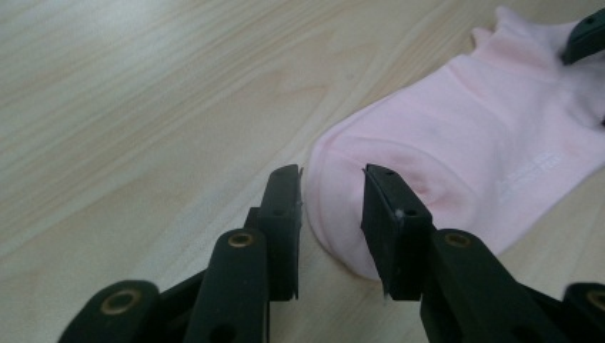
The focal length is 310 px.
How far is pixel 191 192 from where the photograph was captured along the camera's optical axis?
0.401 ft

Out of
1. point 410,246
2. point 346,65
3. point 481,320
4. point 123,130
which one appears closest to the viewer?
point 481,320

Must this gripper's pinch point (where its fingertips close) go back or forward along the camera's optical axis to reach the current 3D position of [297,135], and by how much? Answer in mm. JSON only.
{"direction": "forward", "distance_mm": 24}

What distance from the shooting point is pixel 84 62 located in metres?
0.14

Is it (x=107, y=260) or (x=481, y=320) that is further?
(x=107, y=260)

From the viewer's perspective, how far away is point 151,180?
122 mm

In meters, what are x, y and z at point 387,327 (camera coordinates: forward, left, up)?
(0.110, -0.030, -0.056)

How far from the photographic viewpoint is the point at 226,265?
6.2cm

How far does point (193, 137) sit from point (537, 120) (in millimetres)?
153

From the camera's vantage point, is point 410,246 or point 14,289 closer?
point 410,246

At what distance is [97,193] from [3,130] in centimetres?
4.9

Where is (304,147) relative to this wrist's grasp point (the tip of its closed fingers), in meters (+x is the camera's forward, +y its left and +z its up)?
(0.022, 0.009, 0.018)

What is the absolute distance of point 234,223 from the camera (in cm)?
11.9

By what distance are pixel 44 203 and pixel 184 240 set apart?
54 millimetres

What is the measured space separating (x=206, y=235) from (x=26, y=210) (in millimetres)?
66

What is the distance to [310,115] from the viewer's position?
0.14 metres

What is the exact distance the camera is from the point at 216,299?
0.05m

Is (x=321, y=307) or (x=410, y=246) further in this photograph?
(x=321, y=307)

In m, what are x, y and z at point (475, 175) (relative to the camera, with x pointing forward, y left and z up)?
(0.112, -0.063, -0.001)

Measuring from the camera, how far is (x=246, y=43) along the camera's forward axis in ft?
0.51

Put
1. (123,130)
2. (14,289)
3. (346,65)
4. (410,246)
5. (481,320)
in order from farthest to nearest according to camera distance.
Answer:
(346,65) > (123,130) > (14,289) > (410,246) > (481,320)

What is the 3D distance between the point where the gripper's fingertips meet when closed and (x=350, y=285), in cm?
3.5

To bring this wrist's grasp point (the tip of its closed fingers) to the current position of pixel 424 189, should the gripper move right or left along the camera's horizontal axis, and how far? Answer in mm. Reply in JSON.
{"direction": "right", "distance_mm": 34}

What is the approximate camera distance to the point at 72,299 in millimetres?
103

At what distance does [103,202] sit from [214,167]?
0.04m

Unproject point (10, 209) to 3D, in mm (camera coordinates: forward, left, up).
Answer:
(112, 107, -14)
